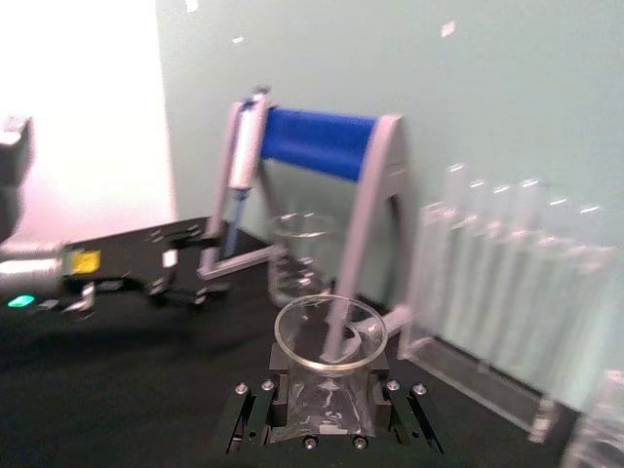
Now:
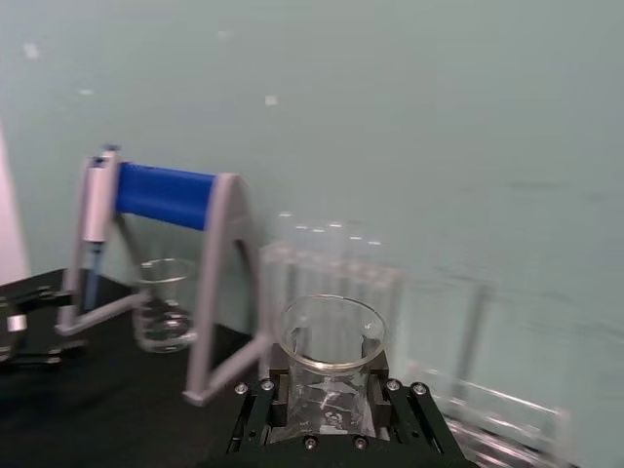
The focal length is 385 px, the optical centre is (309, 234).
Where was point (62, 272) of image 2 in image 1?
[206, 218]
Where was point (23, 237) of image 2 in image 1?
[175, 185]
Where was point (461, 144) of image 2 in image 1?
out of view
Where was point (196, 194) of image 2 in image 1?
[351, 139]
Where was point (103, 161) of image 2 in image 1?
[253, 104]
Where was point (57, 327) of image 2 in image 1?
[198, 270]
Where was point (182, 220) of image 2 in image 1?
[332, 169]
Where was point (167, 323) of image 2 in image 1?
[299, 281]
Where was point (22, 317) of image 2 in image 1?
[175, 252]
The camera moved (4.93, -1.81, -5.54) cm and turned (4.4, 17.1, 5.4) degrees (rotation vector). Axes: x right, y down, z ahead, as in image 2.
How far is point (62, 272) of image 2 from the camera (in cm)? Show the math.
Same point in image 1: (206, 218)
Lens distortion: small
Corrected for the turn = (206, 218) rotated by (-4.4, -17.1, -5.4) degrees = (68, 265)
Disparity in y = 265 - 272 = -7 px, too small to triangulate
Estimated depth ≈ 81.8 cm
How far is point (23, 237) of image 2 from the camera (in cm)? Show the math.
Same point in image 1: (175, 185)
Lens distortion: small
Corrected for the turn = (175, 185) rotated by (-4.4, -17.1, -5.4) degrees = (24, 230)
Disparity in y = 230 - 237 = -7 px, too small to triangulate
Estimated depth ≈ 99.5 cm
